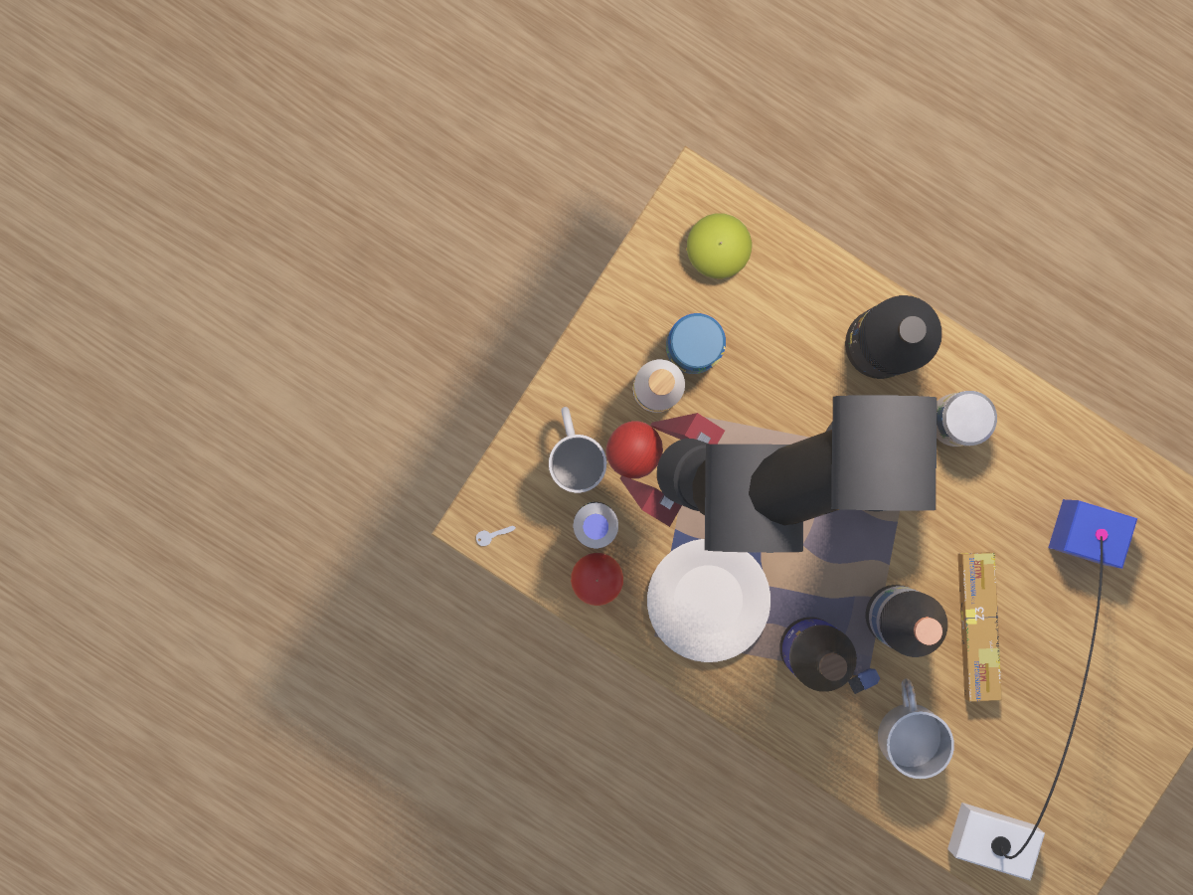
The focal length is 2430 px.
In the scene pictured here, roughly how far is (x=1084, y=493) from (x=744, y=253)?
0.523 m

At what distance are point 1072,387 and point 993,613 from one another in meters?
0.772

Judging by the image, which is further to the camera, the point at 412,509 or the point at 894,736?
the point at 412,509

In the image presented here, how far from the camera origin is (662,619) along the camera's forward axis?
300.9 centimetres

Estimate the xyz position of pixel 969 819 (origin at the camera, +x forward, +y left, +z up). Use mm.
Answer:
(2947, -454, -452)

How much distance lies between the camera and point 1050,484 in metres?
3.025

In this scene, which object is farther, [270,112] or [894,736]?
[270,112]

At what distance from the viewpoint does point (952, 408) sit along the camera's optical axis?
9.525ft

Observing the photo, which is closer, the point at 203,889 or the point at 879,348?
the point at 879,348

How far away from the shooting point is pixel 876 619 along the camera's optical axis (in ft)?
9.532

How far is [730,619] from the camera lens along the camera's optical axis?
9.905 feet

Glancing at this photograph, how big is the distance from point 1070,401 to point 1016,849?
21.96 inches

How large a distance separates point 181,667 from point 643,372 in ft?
3.675

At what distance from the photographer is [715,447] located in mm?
2541

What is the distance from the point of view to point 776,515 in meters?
2.507

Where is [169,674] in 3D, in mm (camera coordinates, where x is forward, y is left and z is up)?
(3654, 643, -342)

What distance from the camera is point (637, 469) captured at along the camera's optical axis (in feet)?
9.240
